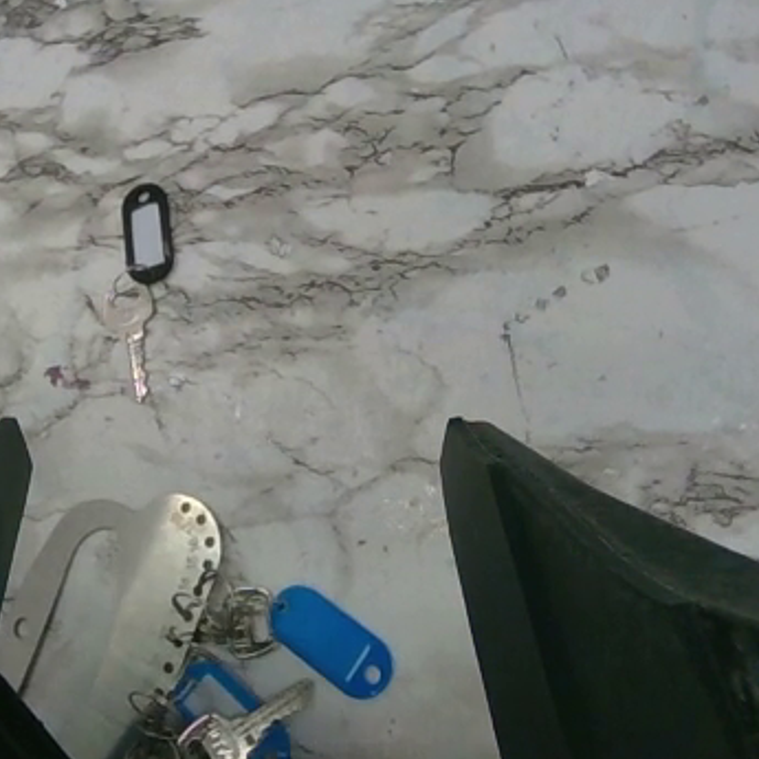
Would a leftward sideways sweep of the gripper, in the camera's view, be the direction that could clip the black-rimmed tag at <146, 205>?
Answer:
yes
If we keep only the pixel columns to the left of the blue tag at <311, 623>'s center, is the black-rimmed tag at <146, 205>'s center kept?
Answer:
yes
